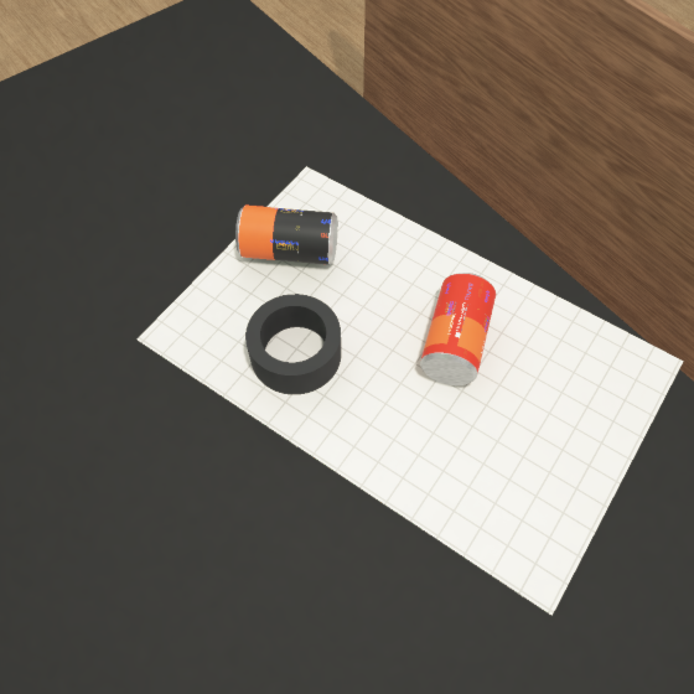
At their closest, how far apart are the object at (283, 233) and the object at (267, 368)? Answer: 6.6 centimeters.
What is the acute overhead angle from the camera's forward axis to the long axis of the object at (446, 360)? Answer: 17 degrees.
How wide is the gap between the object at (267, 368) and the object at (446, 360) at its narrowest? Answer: 9.4 centimeters.
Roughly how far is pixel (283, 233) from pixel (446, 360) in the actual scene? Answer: 26.0 centimeters.
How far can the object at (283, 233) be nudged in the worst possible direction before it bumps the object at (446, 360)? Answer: 14.1 centimeters.
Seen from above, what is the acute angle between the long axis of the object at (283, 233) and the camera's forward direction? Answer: 83 degrees.
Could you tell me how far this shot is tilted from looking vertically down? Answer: 30 degrees.
